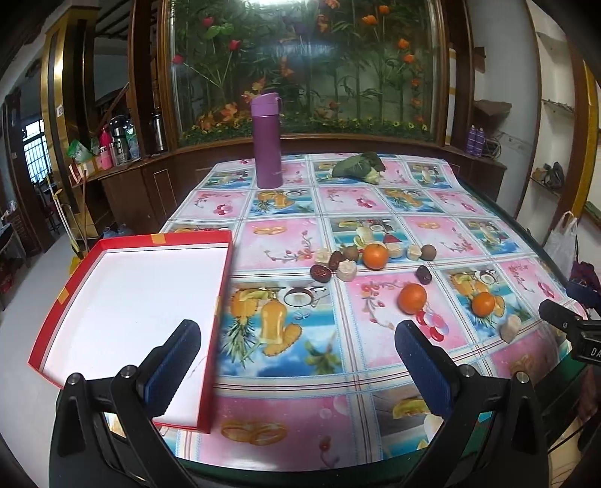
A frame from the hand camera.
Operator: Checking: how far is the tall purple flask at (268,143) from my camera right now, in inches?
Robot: approximately 17.9 inches
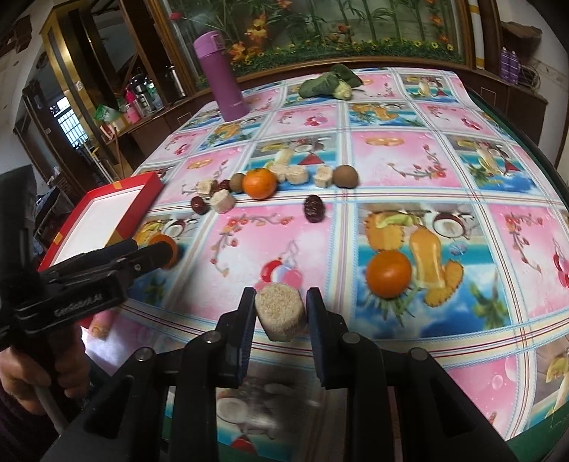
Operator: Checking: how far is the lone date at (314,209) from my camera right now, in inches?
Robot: approximately 7.6 inches
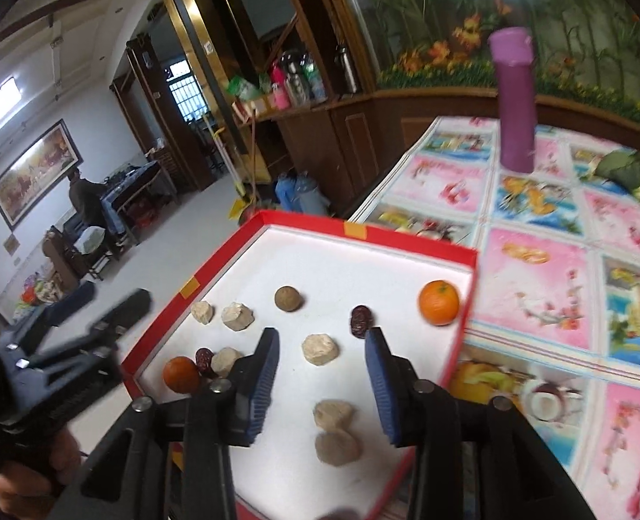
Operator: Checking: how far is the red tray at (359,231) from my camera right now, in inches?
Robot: approximately 10.5 inches
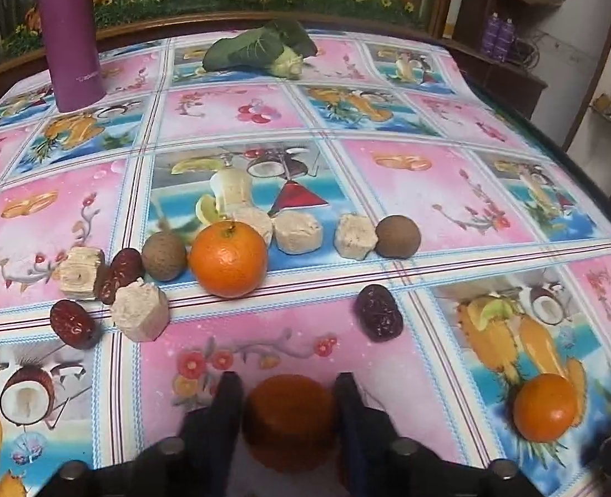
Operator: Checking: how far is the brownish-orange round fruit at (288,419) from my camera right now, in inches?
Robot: approximately 3.8 inches
